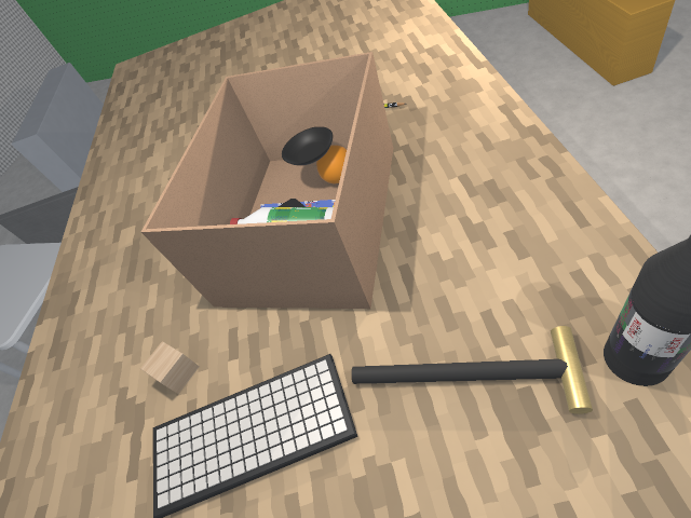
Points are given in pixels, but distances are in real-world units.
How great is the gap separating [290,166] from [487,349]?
0.599 metres

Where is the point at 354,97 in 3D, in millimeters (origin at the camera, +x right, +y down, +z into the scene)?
(18, -316, 847)

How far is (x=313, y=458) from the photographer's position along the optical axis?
59.6 cm

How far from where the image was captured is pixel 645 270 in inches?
17.10

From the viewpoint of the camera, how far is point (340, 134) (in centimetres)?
92.6

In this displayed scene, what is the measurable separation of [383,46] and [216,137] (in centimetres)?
64.0

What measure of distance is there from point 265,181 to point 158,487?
62.6 cm

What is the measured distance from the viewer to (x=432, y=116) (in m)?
0.972

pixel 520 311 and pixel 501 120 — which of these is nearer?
pixel 520 311

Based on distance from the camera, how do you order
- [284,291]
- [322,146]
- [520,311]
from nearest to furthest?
[520,311] → [284,291] → [322,146]

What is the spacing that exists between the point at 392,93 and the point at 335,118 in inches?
9.75

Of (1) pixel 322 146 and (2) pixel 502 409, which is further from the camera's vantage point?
(1) pixel 322 146

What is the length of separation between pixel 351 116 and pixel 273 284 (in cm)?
40.2

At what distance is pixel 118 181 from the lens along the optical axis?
1147 mm

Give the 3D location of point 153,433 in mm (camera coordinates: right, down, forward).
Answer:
(-295, 269, 666)

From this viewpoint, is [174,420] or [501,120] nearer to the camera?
[174,420]

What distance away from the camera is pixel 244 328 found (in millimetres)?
757

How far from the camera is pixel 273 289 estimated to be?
2.340 feet

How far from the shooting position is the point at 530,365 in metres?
0.570

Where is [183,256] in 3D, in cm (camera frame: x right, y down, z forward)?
(-25.2, -0.4, 67.1)

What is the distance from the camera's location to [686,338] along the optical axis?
1.442ft

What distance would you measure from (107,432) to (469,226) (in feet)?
2.290

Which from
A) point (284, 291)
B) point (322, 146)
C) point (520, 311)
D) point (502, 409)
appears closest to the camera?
point (502, 409)
